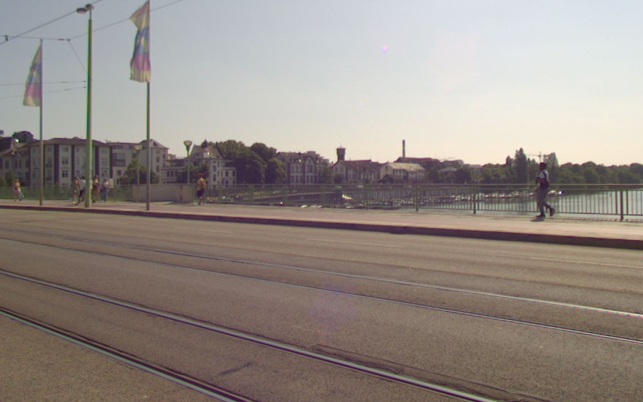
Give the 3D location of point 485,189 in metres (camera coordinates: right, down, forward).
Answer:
(5.88, -0.40, 20.89)

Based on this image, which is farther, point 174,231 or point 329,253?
point 174,231

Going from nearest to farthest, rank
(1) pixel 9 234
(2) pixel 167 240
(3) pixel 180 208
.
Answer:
(2) pixel 167 240
(1) pixel 9 234
(3) pixel 180 208

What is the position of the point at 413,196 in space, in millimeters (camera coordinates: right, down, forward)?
(3637, -173, 22943)

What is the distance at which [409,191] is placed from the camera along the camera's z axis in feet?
75.5

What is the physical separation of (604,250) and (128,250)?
10.1m

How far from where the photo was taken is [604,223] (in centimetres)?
1699

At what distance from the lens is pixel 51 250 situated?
12.1m

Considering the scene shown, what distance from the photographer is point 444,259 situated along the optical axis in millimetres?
10894

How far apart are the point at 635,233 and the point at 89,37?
92.4ft

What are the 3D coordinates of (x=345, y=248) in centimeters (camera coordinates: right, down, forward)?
(53, 101, 1298)

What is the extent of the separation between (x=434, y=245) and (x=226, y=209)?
16645mm

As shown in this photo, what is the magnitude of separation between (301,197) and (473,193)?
8.73 meters

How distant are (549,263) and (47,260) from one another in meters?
8.86

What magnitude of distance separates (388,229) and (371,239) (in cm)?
217

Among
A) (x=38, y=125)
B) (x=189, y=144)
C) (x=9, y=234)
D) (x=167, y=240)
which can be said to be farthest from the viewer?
(x=38, y=125)

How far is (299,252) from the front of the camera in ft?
39.4

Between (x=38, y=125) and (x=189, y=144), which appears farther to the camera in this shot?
(x=38, y=125)

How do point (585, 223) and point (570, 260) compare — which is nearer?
point (570, 260)

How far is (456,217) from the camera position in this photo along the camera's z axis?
19841mm

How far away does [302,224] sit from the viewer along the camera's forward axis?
778 inches

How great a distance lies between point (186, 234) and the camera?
17019 mm

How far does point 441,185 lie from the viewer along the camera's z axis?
2203cm
